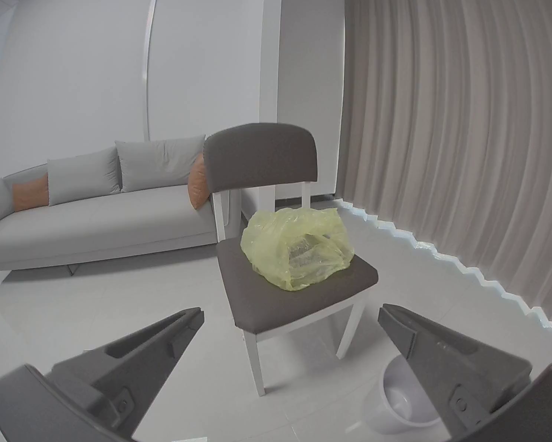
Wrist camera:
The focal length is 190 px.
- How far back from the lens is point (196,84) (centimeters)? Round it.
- 133 cm
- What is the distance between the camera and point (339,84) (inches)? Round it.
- 69 in
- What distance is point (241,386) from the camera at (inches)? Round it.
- 20 in
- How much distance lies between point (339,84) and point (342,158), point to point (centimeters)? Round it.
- 86 cm
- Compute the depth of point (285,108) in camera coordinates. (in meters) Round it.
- 1.70 m
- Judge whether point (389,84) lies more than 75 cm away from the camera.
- yep
